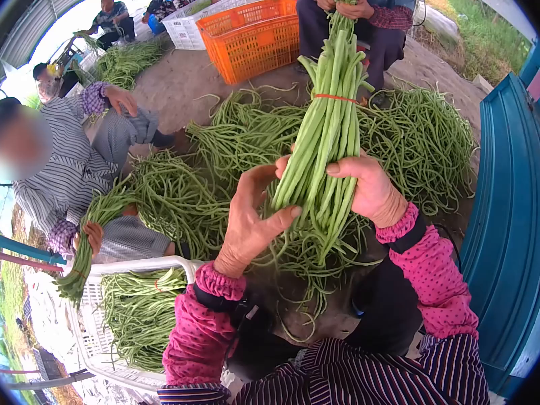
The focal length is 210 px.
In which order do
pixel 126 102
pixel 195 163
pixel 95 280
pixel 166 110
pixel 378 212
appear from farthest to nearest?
pixel 166 110
pixel 195 163
pixel 95 280
pixel 126 102
pixel 378 212

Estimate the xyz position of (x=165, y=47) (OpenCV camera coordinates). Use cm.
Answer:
(-94.4, -141.1, 131.9)

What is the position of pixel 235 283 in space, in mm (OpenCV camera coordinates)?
(-46, 108, 260)

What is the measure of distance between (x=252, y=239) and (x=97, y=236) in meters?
0.430

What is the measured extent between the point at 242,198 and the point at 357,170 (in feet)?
0.455

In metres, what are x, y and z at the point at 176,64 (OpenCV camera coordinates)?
(-0.675, -1.004, 1.156)

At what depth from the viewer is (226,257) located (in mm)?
253

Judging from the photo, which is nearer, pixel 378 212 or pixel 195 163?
pixel 378 212

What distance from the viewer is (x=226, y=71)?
879mm

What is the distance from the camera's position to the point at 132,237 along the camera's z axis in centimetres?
52.5

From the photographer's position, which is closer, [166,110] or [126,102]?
[126,102]

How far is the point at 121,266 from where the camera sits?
47.8cm

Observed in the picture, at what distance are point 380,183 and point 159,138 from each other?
0.954 m

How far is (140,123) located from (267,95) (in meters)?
0.613

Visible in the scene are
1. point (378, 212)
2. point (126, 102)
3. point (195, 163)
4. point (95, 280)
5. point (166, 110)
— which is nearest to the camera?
point (378, 212)

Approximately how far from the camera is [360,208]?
0.257 meters

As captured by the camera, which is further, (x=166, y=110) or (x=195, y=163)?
(x=166, y=110)

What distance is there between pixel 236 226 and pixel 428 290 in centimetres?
29.3

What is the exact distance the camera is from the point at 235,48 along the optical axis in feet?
2.519

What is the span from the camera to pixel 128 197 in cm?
56.0

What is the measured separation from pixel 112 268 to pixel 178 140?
0.655 m

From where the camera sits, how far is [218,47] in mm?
733

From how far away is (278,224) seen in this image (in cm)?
24.0
